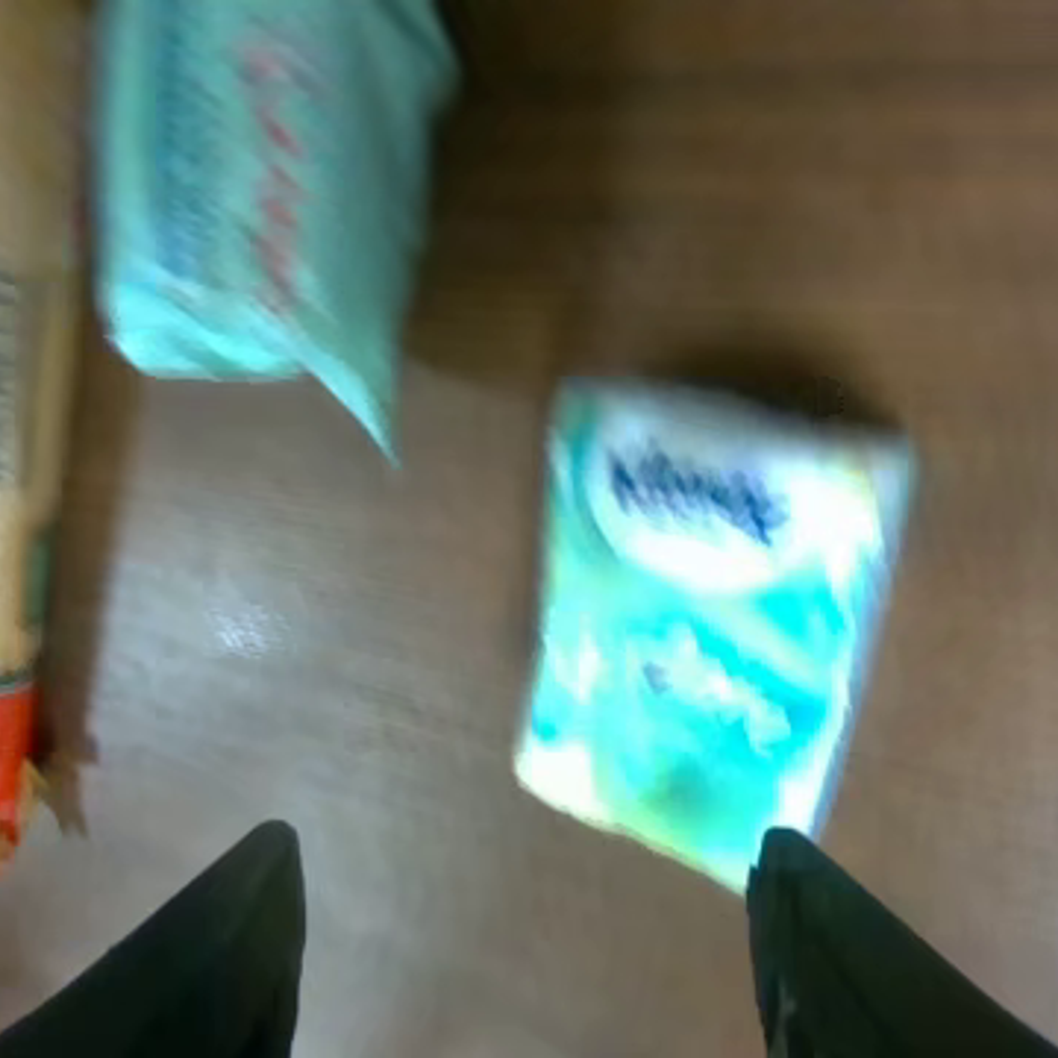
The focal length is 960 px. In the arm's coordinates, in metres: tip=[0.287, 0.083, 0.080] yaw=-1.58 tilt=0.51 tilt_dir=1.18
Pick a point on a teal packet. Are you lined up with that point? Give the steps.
Teal packet: pixel (724, 518)
Spot straight below the gripper: (711, 659)
Offset right in the image ≈ 0.001 m
Offset up in the image ≈ 0.023 m
Image right, in the arm's axes = (cos(yaw), sin(yaw)) = (cos(-1.58), sin(-1.58)) = (-0.009, -1.000)
Image up, in the arm's axes = (-sin(yaw), cos(yaw)) = (1.000, -0.009)
Move = offset right × image right + offset up × image up = 0.001 × (-0.009, -1.000) + 0.023 × (1.000, -0.009) = (0.023, -0.001) m
Target = tip + move = (0.287, 0.083) + (0.023, -0.001) = (0.310, 0.082) m
Distance to move = √(0.023² + (-0.001)²) = 0.023 m
Lined up (within 0.02 m)? 0.023 ≥ 0.02, so no
